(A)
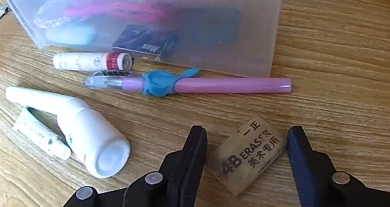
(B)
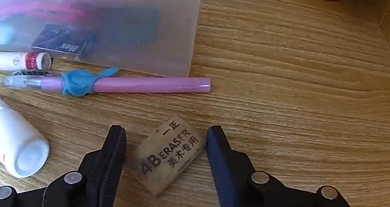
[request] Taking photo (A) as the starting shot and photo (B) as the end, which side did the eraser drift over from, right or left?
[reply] Right.
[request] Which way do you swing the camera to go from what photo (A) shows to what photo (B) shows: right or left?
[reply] Right.
